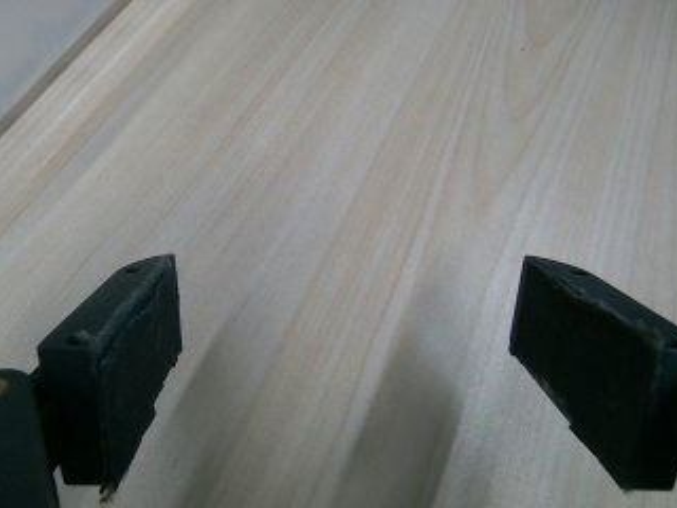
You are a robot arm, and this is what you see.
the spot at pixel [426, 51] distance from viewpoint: 0.18 m
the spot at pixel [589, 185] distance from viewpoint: 0.16 m
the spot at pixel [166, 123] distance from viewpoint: 0.15 m
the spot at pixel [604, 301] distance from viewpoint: 0.07 m
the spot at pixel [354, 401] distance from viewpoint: 0.12 m
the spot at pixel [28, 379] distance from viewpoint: 0.06 m
